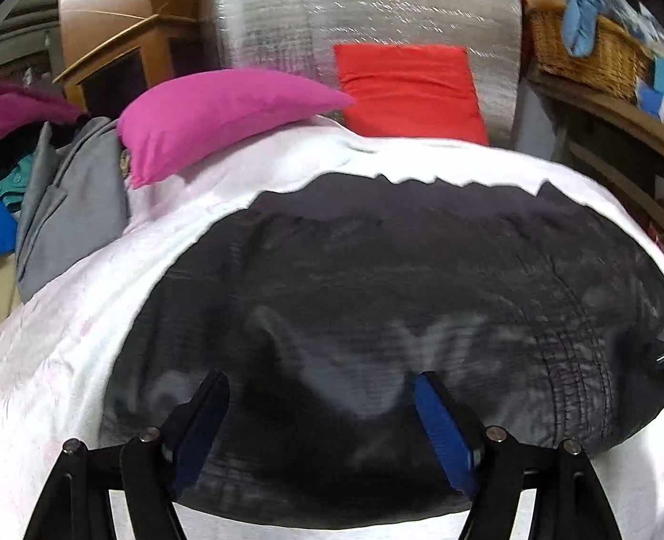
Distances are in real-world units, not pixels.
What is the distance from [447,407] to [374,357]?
0.179 ft

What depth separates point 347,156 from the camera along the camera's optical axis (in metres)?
0.51

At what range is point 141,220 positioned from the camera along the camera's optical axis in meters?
0.43

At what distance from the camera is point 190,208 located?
1.437 feet

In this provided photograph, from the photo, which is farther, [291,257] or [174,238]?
[174,238]

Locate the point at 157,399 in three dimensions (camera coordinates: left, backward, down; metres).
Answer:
(0.092, -0.122, 0.067)

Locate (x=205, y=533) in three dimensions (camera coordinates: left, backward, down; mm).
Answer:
(71, -102, 148)

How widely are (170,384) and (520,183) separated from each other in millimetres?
560

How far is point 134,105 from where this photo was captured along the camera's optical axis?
390 mm

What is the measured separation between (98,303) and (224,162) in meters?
0.31

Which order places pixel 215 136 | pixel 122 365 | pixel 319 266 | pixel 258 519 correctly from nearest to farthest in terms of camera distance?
1. pixel 258 519
2. pixel 122 365
3. pixel 319 266
4. pixel 215 136

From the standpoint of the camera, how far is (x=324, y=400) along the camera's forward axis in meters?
0.12

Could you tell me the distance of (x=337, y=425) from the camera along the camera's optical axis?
11.4 cm

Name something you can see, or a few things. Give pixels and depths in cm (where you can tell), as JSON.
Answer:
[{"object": "grey garment", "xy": [67, 200]}, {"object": "magenta pillow", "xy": [224, 114], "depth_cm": 37.0}, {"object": "folded red cloth", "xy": [406, 90], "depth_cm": 65.0}, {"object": "silver quilted foil panel", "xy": [367, 14]}]

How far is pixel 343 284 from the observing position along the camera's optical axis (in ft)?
0.59

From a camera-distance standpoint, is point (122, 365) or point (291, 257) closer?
point (122, 365)

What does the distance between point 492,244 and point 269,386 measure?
0.635 ft

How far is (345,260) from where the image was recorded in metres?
0.20
